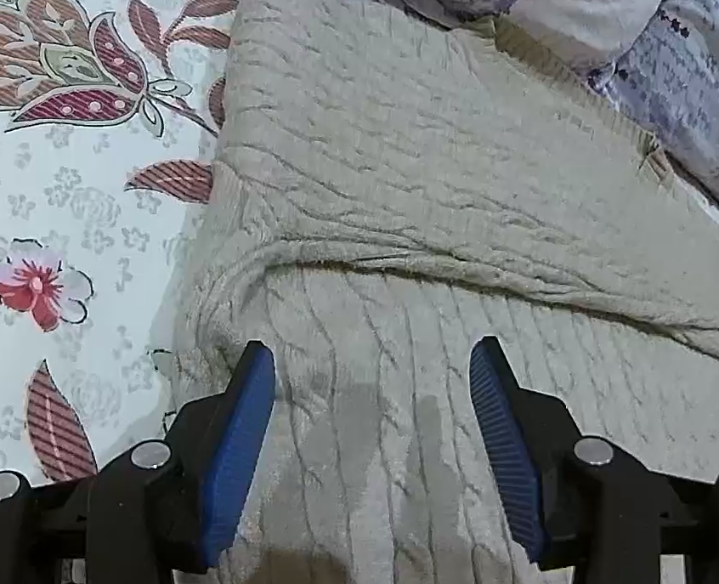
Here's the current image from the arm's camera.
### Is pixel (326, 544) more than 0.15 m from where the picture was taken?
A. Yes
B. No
B

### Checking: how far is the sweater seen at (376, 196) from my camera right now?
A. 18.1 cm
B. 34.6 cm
A

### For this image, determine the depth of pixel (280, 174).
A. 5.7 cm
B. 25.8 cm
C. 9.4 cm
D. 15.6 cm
D

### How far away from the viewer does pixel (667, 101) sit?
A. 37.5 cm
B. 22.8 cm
A

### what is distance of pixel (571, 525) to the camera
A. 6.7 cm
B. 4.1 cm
A

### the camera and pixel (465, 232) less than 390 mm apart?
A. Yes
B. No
A

